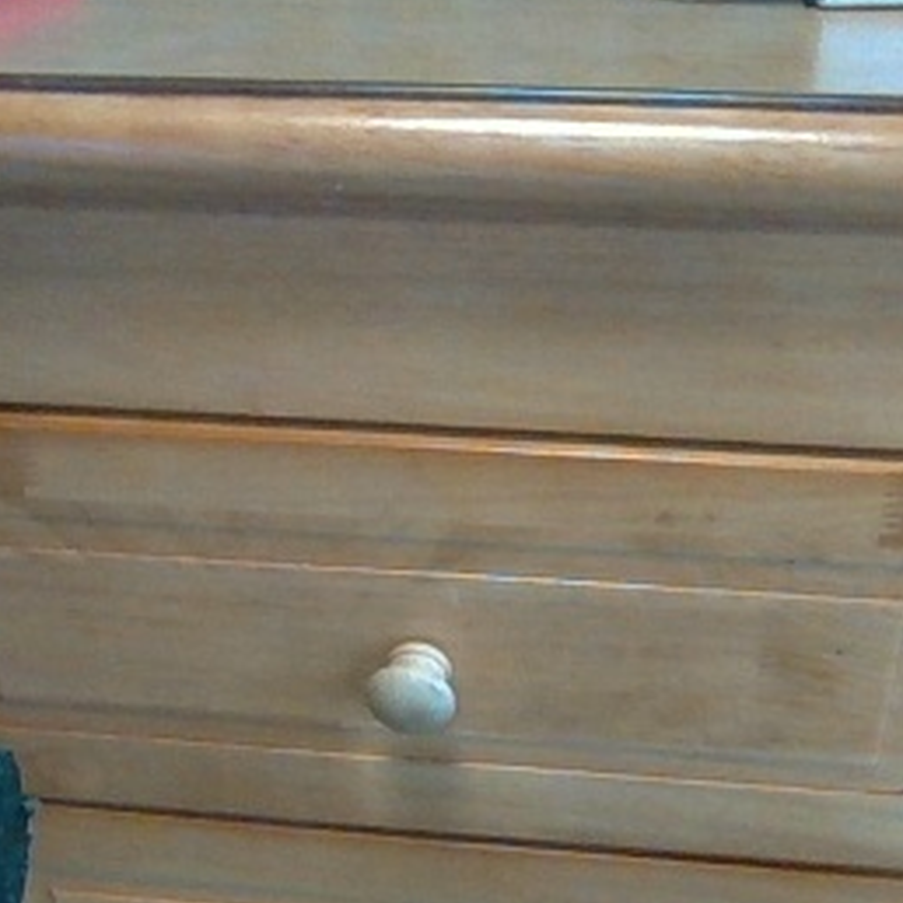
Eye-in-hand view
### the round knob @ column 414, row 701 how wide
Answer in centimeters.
about 2.6 cm

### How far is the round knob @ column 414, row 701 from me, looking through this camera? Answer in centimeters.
about 39.7 cm

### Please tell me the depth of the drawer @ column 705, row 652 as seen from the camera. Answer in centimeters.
about 39.3 cm

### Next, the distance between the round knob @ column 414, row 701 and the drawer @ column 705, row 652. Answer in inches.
about 3.3 in

